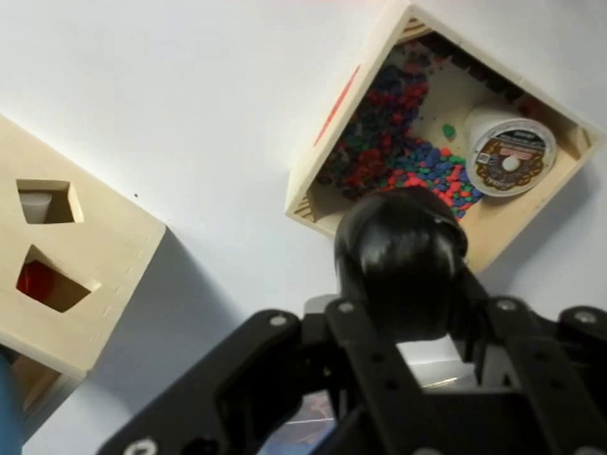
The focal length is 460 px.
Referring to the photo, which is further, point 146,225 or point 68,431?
point 68,431

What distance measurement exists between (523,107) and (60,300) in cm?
30.5

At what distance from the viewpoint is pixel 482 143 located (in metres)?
0.26

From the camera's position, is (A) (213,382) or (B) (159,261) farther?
(B) (159,261)

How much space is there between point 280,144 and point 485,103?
0.14 meters

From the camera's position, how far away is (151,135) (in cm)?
32.4

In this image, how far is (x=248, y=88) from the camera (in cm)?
30.4

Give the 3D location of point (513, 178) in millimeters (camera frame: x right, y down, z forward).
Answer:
(126, -29, 275)

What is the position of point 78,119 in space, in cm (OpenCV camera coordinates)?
(-15.2, -7.3, 32.1)

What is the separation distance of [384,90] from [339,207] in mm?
82

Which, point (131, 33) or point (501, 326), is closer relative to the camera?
point (501, 326)

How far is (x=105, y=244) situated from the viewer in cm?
30.6

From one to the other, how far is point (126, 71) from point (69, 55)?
0.116 ft

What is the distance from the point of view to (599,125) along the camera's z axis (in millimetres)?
303

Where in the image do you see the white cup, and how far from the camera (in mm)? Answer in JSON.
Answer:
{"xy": [502, 148], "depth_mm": 262}

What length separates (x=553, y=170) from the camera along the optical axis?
268 mm

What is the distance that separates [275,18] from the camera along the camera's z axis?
0.28 meters

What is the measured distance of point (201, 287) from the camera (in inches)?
15.59
